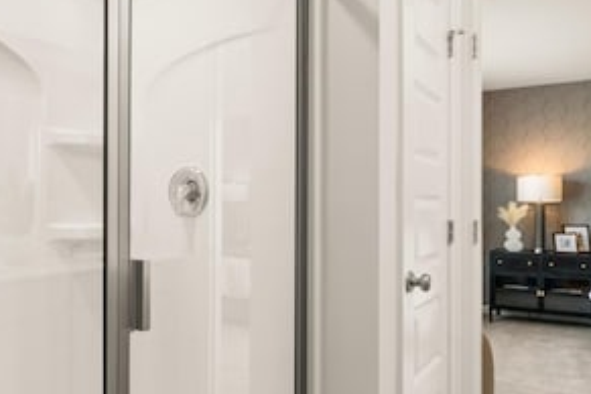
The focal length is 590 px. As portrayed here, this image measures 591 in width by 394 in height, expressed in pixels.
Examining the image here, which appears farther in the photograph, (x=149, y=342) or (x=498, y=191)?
(x=498, y=191)

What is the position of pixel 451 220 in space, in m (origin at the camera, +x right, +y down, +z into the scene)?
(0.59, 0.09, 2.43)

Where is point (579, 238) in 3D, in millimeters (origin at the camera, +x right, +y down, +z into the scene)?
(2815, 433, 6532)

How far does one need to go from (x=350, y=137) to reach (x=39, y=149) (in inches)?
35.5

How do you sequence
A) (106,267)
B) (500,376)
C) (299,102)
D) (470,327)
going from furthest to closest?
1. (500,376)
2. (470,327)
3. (299,102)
4. (106,267)

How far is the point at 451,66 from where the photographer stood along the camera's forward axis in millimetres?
2412

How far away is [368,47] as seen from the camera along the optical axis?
1705 mm

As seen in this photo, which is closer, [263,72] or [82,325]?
[82,325]

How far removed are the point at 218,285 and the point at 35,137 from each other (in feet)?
1.94

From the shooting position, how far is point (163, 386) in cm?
128

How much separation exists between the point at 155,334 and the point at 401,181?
35.0 inches

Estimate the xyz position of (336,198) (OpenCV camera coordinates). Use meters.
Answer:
(0.10, 0.00, 1.74)

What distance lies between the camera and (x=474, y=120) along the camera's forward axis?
8.27 feet

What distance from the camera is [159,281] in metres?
1.26

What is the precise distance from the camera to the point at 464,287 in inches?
97.3

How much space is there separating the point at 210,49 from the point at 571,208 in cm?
611

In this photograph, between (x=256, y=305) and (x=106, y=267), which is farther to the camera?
(x=256, y=305)

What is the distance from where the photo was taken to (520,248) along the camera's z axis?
6.76m

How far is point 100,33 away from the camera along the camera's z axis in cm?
109

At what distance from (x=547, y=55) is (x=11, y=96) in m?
5.36

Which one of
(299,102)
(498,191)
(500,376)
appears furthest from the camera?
(498,191)

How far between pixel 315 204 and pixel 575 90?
5.80 m

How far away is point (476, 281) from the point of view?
97.9 inches
